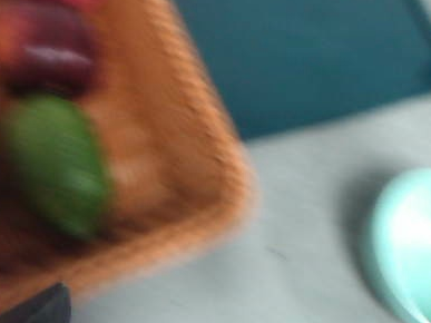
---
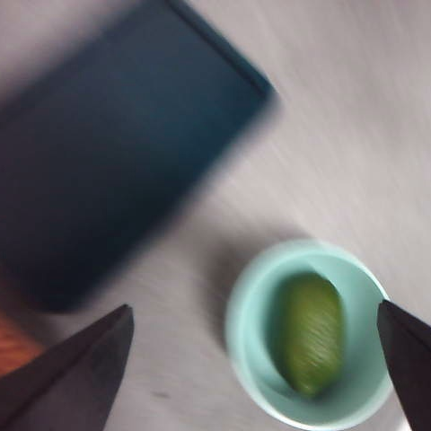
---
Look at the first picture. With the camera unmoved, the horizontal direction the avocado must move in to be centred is right.
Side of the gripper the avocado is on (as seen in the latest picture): right
